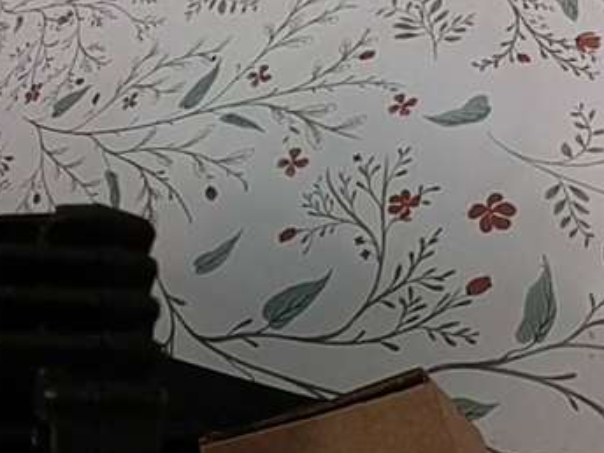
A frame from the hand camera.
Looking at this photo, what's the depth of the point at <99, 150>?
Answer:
33 cm
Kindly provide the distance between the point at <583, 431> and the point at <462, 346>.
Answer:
5 cm
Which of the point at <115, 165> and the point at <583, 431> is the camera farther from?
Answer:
The point at <115, 165>
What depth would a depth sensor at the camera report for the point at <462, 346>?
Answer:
20 cm
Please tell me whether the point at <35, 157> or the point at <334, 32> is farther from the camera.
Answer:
The point at <35, 157>
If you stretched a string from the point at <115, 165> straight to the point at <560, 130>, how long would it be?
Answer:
23 cm
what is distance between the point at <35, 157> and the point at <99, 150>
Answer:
6 cm
